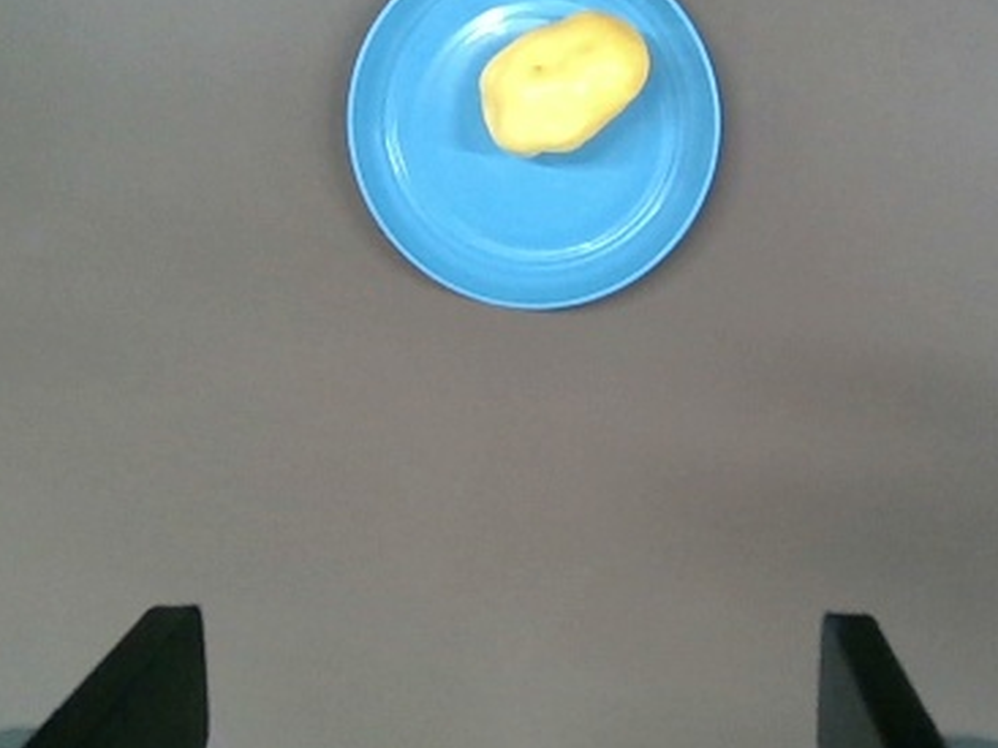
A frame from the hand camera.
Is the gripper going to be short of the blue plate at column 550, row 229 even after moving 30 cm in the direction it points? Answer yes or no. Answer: Yes
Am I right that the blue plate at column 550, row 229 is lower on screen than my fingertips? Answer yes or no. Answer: No
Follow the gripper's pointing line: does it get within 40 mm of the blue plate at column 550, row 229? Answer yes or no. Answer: Yes
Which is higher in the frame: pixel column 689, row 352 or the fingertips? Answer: Pixel column 689, row 352
